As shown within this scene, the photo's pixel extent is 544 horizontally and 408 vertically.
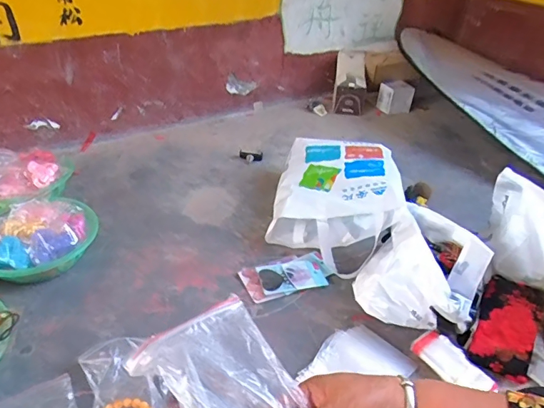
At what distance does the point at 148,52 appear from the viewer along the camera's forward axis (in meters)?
1.336

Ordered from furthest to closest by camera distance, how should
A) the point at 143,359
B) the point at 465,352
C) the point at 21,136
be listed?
the point at 21,136 → the point at 465,352 → the point at 143,359

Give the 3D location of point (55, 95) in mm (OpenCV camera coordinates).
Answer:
(-612, -307, 1242)

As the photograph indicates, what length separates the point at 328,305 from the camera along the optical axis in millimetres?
865

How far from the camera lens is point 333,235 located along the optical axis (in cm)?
95.7

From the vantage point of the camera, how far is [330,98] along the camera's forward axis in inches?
69.63

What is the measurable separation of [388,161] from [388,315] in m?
0.391

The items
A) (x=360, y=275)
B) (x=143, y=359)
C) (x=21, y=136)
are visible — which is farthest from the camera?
(x=21, y=136)

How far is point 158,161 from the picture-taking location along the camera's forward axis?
128.4cm

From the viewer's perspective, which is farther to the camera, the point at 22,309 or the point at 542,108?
the point at 542,108

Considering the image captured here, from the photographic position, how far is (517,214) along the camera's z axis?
2.755ft

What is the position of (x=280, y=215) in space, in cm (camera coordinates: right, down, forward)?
(1.8, 2.5, 98.5)

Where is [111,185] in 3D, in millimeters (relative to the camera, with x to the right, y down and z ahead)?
(-421, -50, 1156)

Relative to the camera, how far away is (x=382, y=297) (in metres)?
0.834

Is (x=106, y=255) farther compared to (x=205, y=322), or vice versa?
(x=106, y=255)

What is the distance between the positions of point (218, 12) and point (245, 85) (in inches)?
10.44

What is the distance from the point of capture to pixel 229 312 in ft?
1.274

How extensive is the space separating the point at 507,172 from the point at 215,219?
0.635 meters

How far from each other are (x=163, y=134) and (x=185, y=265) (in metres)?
0.627

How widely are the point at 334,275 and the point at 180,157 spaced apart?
64.9cm

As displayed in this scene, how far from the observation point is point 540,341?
2.546 feet

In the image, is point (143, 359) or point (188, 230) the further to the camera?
point (188, 230)

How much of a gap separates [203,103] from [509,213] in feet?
3.326
